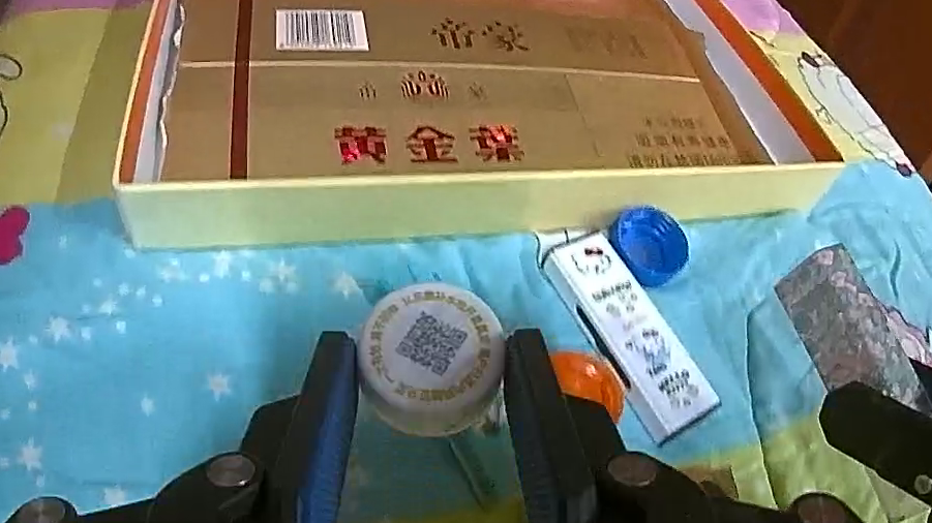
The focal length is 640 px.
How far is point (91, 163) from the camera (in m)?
0.220
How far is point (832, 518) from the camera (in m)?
0.061
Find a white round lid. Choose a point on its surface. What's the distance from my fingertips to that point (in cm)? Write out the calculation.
Where the fingertips would meet: at (432, 350), depth ≈ 13.1 cm
White round lid: at (431, 346), depth ≈ 11.8 cm
Forward = object depth - fingertip depth = 11.8 - 13.1 = -1.3 cm
Right of the fingertips ≈ 0.0 cm
Down from the fingertips ≈ -0.4 cm
Total distance = √(forward² + right² + down²) = √((-1.3)² + 0.0² + (-0.4)²) = 1.4 cm
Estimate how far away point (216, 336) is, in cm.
18.5
